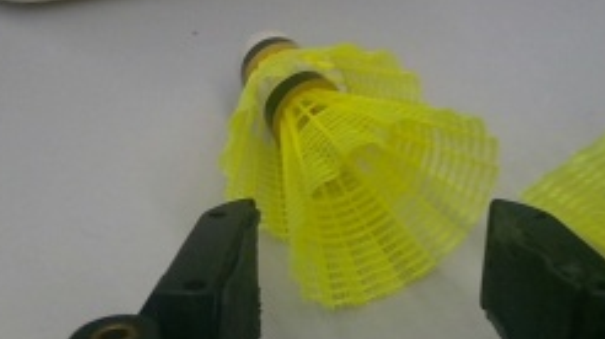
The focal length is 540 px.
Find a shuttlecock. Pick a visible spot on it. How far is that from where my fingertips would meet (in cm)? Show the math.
Where the fingertips would meet: at (368, 247), depth ≈ 11.2 cm
Shuttlecock: at (365, 165), depth ≈ 17.6 cm
Forward = object depth − fingertip depth = 17.6 − 11.2 = 6.4 cm
Right of the fingertips ≈ 0.4 cm
Down from the fingertips ≈ -2.2 cm
Distance = √(forward² + right² + down²) = √(6.4² + 0.4² + (-2.2)²) = 6.8 cm
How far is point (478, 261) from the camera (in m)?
0.176
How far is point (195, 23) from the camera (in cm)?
23.8
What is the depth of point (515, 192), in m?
0.197
